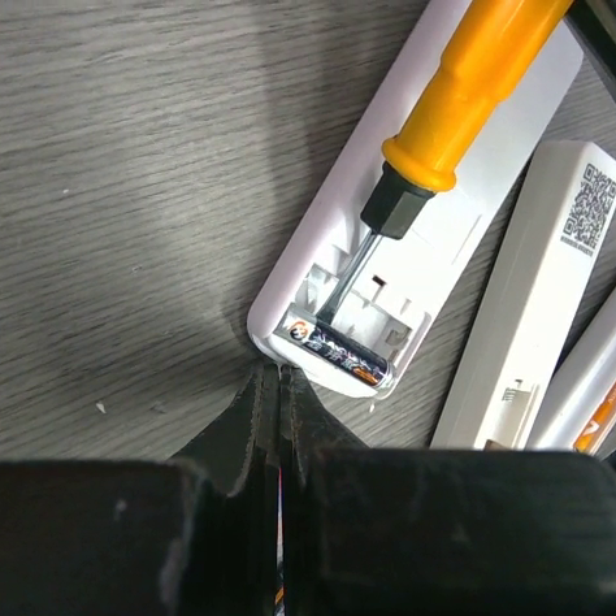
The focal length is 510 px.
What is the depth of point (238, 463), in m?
0.077
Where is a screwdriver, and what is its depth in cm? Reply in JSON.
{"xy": [499, 38], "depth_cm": 9.6}
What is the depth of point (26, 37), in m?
0.099
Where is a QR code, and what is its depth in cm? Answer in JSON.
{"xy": [597, 194], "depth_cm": 18.4}
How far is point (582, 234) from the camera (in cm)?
18.6
